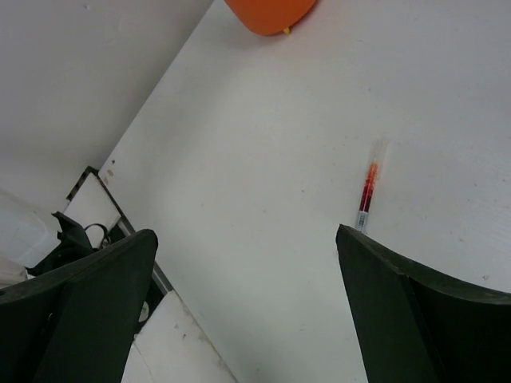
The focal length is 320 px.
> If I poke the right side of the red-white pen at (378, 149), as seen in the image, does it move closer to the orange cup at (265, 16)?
yes
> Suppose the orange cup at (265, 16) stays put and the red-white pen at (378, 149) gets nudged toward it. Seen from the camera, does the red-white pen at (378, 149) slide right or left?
left
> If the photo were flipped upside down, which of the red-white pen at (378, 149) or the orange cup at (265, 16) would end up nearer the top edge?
the red-white pen
